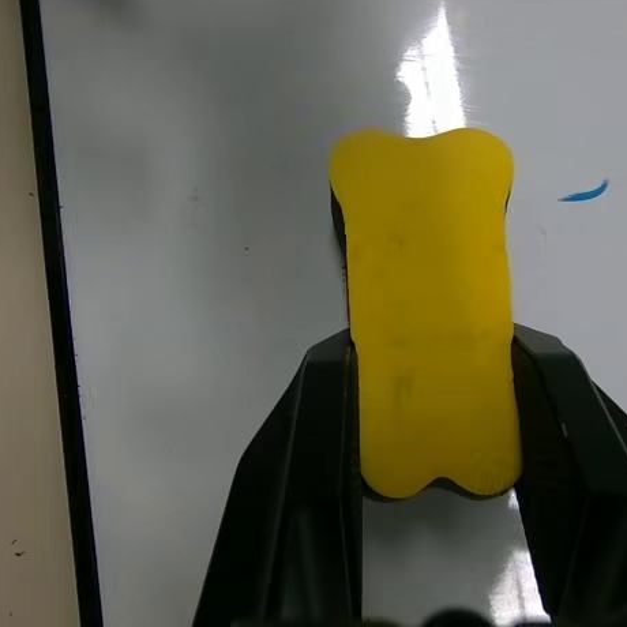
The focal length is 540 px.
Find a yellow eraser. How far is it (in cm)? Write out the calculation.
Position in the image: (424, 288)
Endpoints: (421, 138), (429, 484)
Size in pixels = √((429 - 421)² + (484 - 138)²) = 346 px
Physical size ≈ 5.9 cm
Distance = focal length · physical size / size in pixels = 540 · 5.9 / 346 = 9.2 cm
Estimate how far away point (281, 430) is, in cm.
7.0
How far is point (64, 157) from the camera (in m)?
0.121
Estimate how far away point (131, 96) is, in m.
0.123
